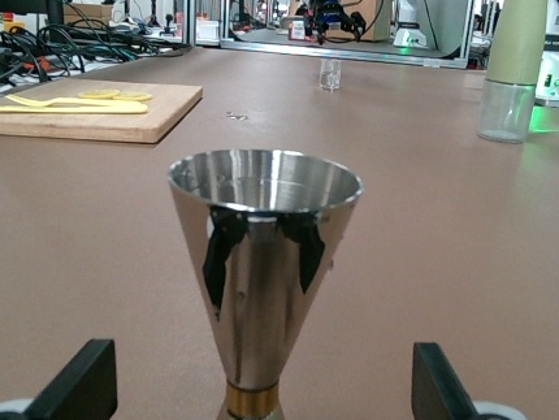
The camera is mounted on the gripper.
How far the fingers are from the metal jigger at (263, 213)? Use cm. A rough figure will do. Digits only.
7
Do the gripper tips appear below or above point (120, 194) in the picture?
below
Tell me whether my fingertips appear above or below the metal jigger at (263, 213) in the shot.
below
